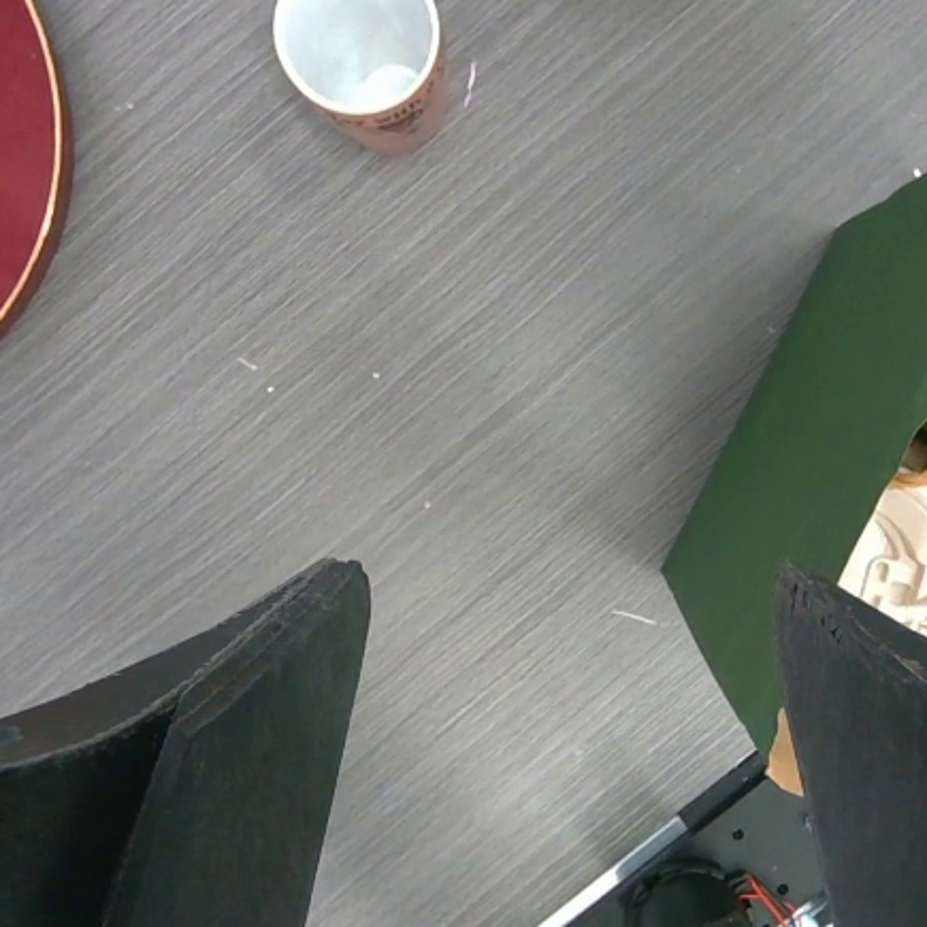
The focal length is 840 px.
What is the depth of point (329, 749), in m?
0.126
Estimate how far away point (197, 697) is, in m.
0.085
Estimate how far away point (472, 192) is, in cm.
43.6
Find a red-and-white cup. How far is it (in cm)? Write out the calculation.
Position in the image: (354, 22)
Opposite edges: (278, 56), (444, 56)
Apparent size = 444 − 278 = 166 px
Physical size ≈ 6.9 cm
Depth = focal length × physical size / apparent size = 840 × 6.9 / 166 = 34.9 cm
